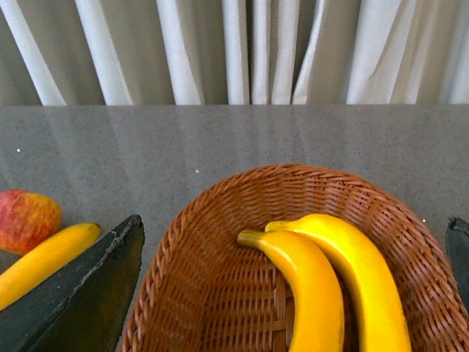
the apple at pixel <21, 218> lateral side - Left.
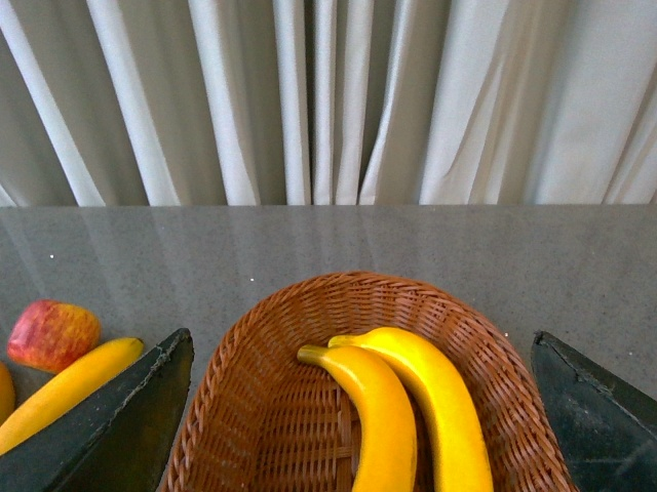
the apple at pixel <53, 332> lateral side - Left.
